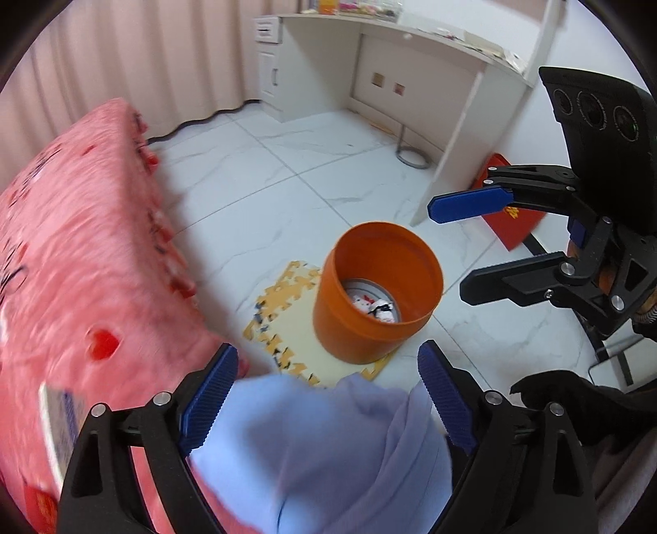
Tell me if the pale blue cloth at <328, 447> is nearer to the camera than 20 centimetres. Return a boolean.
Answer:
True
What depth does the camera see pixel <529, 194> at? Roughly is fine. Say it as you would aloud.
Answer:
Twelve centimetres
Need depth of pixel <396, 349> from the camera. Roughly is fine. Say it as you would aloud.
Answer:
Seventy-three centimetres
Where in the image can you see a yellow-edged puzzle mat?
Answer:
<287, 324>
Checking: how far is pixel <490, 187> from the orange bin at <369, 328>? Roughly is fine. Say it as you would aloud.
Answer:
Thirty-one centimetres
